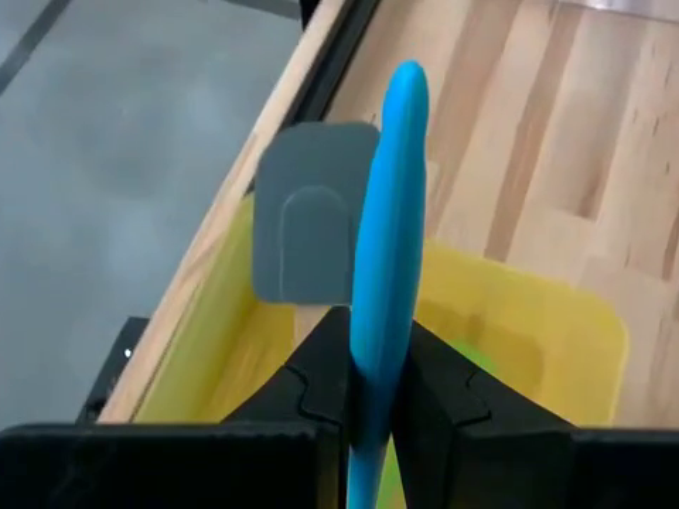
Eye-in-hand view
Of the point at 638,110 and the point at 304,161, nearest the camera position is the point at 304,161.
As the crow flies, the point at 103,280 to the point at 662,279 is 49.1 inches.
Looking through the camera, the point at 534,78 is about 12.5 inches away.
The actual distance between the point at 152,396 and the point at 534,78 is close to 12.1 inches.
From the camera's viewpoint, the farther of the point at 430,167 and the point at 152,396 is the point at 430,167.
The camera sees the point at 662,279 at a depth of 10.6 inches.
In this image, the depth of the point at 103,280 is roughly 47.5 inches.
